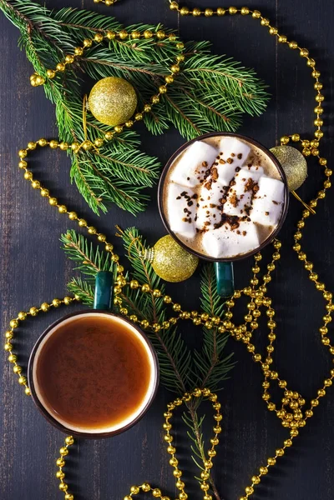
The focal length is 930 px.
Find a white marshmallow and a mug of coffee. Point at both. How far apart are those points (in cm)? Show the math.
White marshmallow: at (179, 209), depth ≈ 63.1 cm
Mug of coffee: at (93, 370), depth ≈ 62.3 cm
Gap across the image ≈ 12.3 cm
Depth gap = 63.1 − 62.3 = 0.8 cm
Straight-line distance = √(gap across the image² + depth gap²) = √(12.3² + 0.8²) = 12.3 cm
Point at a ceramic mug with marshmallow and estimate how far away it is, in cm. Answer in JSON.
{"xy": [223, 199], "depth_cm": 63.0}
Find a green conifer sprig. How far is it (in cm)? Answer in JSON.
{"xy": [155, 310], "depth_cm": 67.3}
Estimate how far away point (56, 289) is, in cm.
68.3
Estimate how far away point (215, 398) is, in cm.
67.2
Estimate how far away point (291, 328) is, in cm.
68.8
